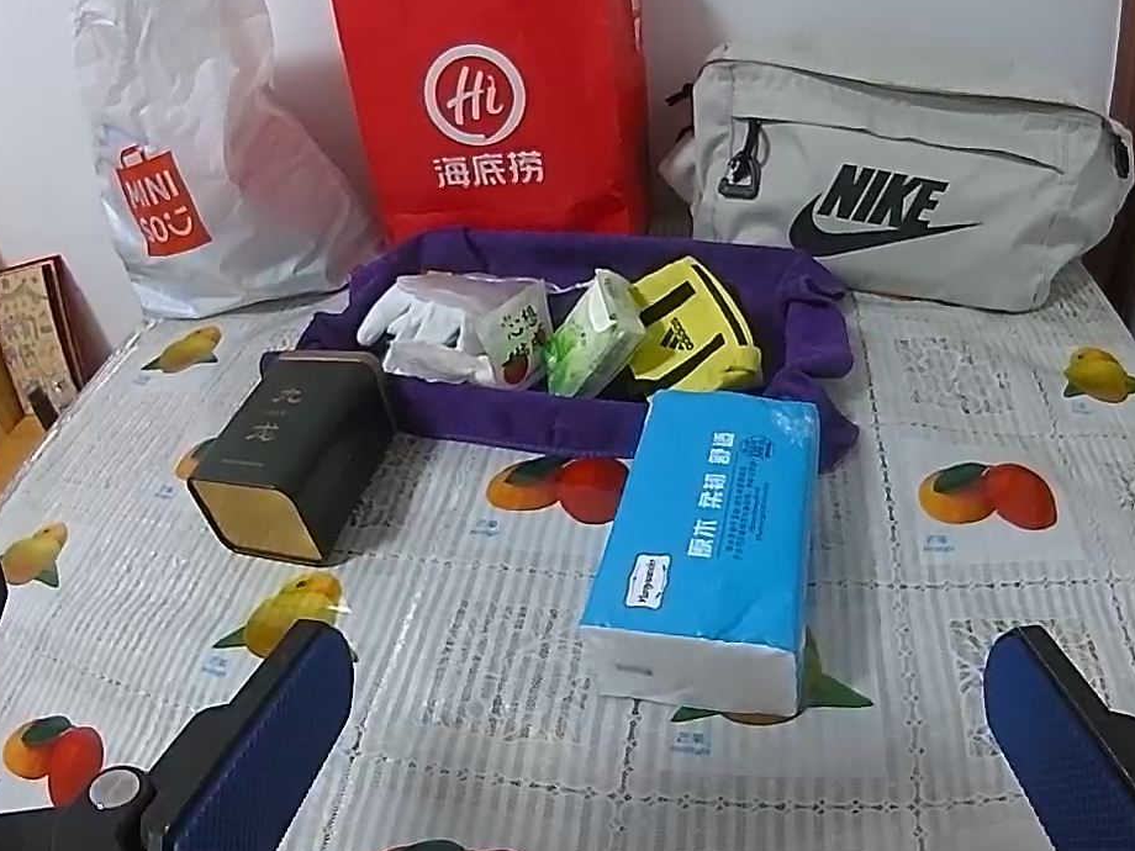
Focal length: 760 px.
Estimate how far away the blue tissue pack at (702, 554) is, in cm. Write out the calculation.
Real size ≈ 8.6 cm
Edges: (603, 550), (808, 560)
Apparent size = √((808 - 603)² + (560 - 550)²) = 205 px
Depth = focal length × real size / apparent size = 760 × 8.6 / 205 = 31.9 cm
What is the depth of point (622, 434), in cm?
43.5
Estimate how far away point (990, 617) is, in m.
0.342
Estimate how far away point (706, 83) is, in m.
0.573
